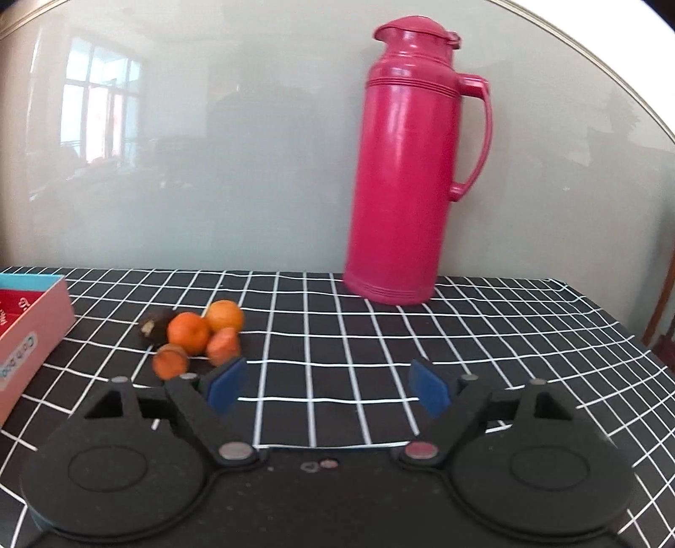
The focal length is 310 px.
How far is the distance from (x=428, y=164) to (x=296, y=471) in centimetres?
35.6

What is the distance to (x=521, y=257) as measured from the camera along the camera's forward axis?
535 millimetres

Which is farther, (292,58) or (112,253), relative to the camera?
(112,253)

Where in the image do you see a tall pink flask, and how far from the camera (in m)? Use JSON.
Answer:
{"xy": [414, 169], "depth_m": 0.338}

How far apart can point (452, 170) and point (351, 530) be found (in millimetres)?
391

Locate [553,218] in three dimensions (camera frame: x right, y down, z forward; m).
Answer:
(0.454, -0.139, 0.511)

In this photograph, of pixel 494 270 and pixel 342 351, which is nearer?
pixel 342 351

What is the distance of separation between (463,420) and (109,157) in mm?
550

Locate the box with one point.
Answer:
[30, 337]

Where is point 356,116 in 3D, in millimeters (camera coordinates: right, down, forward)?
(38, -249, 410)

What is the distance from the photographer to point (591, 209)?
0.51 meters

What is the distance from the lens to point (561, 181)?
48.1 cm

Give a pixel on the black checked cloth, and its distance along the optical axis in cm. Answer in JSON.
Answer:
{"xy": [380, 358], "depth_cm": 29.3}

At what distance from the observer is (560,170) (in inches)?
18.56

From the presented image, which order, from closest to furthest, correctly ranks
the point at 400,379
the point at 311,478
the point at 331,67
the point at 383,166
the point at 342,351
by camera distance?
the point at 311,478 → the point at 400,379 → the point at 342,351 → the point at 383,166 → the point at 331,67

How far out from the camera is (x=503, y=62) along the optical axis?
1.246 ft

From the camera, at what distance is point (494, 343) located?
1.077ft

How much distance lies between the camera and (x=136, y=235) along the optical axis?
1.434 ft

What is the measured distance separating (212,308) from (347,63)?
38.3cm

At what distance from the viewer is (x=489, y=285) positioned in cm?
48.9
